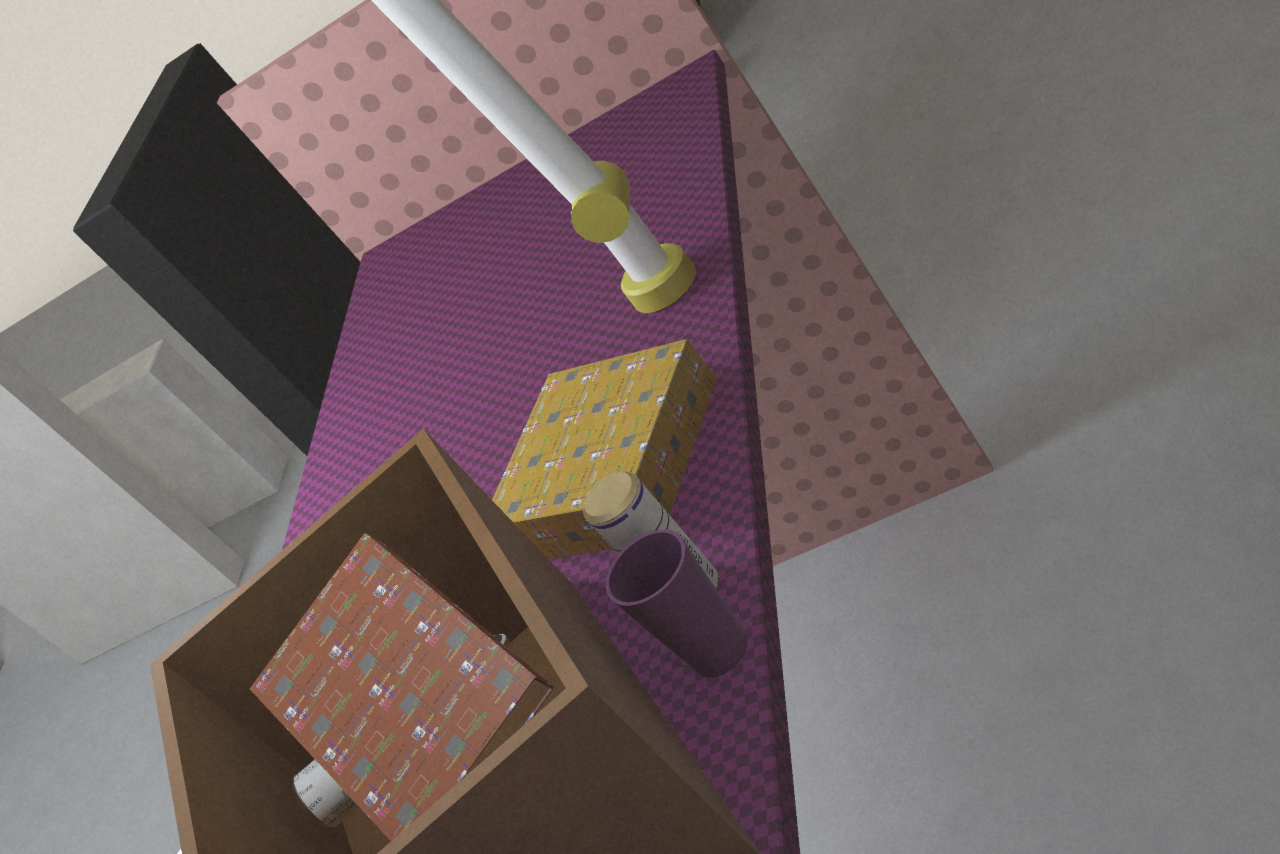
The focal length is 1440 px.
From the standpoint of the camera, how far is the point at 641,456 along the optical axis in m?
1.293

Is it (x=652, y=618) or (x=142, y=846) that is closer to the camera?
(x=652, y=618)

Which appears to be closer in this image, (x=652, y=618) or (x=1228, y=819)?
(x=652, y=618)

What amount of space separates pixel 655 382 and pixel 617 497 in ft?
0.812

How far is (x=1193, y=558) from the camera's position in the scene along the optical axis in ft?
6.870

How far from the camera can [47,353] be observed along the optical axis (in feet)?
19.405

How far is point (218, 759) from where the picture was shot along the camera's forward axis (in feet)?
3.721

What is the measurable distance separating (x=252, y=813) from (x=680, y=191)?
0.914 m

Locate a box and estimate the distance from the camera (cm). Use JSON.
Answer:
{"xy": [603, 438], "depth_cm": 134.7}

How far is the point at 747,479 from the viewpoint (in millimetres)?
1283

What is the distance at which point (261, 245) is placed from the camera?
8.422ft

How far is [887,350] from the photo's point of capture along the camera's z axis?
227.5 centimetres

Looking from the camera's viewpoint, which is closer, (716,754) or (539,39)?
(716,754)

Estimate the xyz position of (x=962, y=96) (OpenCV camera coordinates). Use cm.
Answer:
(74.1, -75.9, 330.0)

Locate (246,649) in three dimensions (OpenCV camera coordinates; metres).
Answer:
(-0.332, 0.188, 1.211)

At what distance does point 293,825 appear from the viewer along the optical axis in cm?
116.6

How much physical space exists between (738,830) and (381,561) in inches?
12.82

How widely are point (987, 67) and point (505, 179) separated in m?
1.688

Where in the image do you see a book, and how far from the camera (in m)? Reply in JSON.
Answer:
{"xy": [395, 687], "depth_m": 1.012}
